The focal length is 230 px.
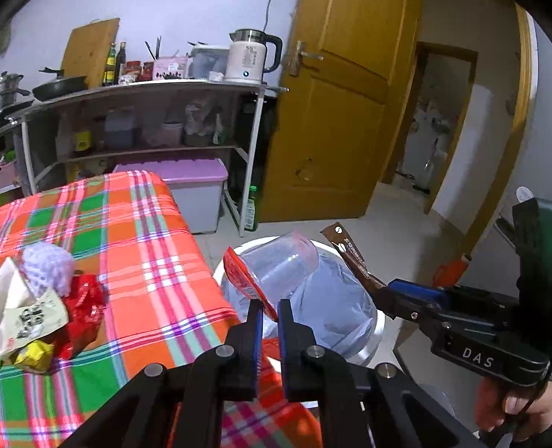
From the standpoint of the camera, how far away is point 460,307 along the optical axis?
0.136 meters

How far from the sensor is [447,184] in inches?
73.98

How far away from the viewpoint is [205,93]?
0.907 m

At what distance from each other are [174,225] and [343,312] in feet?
0.987

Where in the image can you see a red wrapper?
[246, 280]

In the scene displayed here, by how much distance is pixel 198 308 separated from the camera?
193mm

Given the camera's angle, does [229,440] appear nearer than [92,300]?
Yes

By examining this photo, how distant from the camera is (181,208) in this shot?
97.0 centimetres

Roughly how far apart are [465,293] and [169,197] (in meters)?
0.420

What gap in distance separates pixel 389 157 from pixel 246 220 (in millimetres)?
2146

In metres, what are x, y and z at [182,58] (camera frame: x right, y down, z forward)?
(-0.392, -0.726, 0.745)

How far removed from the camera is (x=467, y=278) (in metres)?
0.478

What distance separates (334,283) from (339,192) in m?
1.094

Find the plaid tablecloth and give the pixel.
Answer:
[142,246]

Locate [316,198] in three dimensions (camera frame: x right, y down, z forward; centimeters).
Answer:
(23.5, -15.2, 134.6)

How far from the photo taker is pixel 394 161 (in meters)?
2.537

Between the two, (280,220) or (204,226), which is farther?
(280,220)

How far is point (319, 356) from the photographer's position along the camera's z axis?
74 mm

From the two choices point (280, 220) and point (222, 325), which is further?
point (280, 220)
